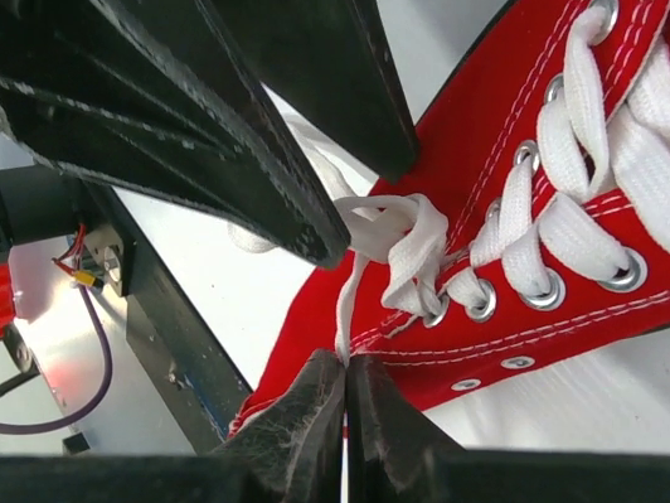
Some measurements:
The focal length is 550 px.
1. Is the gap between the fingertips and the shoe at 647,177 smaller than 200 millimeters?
Yep.
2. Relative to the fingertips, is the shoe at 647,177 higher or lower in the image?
Higher.
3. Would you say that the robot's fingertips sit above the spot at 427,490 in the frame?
Yep.
